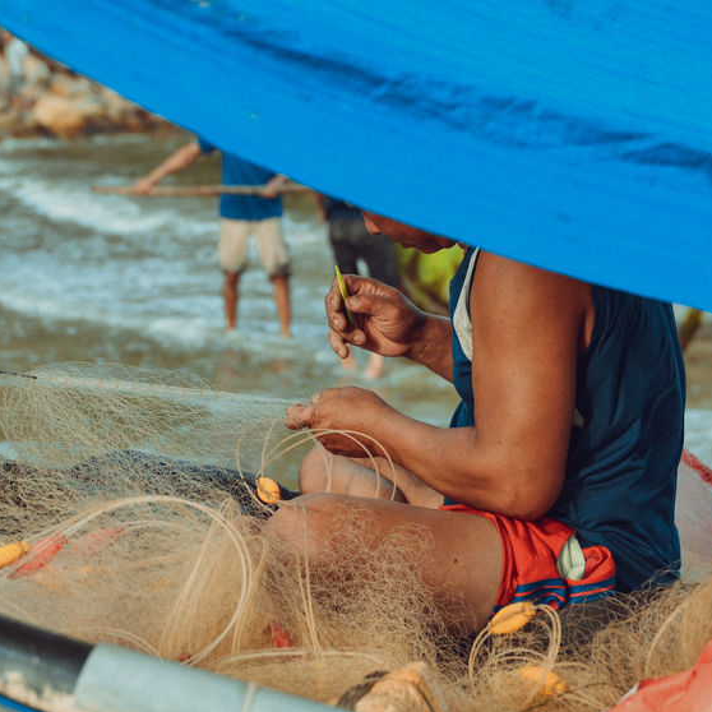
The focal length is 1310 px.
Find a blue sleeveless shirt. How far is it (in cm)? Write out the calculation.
Pixel: (611, 429)
Edge pixels: (474, 248), (665, 582)
Apparent size = √((665 − 474)² + (582 − 248)²) = 385 px
True size ≈ 59.3 cm
Depth = focal length × true size / apparent size = 1310 × 59.3 / 385 = 201.8 cm
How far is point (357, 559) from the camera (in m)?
1.962
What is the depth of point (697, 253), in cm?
165.2
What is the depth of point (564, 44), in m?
1.839
